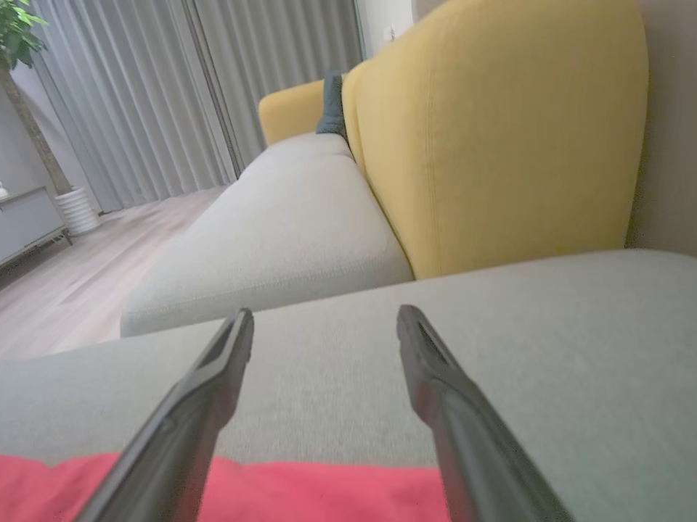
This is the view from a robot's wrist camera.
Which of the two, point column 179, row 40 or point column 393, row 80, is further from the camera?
point column 179, row 40
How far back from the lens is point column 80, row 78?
approx. 3.23 m
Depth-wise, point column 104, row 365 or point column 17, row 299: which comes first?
point column 104, row 365
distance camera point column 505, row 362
approx. 0.29 m
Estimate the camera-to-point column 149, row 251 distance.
approx. 2.11 m
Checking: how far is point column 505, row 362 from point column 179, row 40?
approx. 3.93 m
